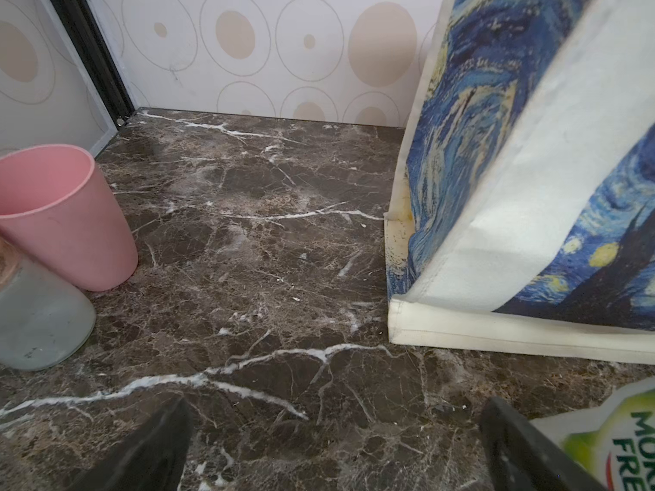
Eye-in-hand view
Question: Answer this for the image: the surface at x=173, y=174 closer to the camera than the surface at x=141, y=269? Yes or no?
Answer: No

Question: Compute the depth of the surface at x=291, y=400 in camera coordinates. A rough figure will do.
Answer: The surface at x=291, y=400 sits 23 cm from the camera.

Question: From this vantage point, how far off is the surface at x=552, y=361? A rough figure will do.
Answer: The distance from the camera to the surface at x=552, y=361 is 25 cm.

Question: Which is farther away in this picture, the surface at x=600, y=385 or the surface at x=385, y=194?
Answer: Seen from the camera, of the surface at x=600, y=385 and the surface at x=385, y=194 the further one is the surface at x=385, y=194.

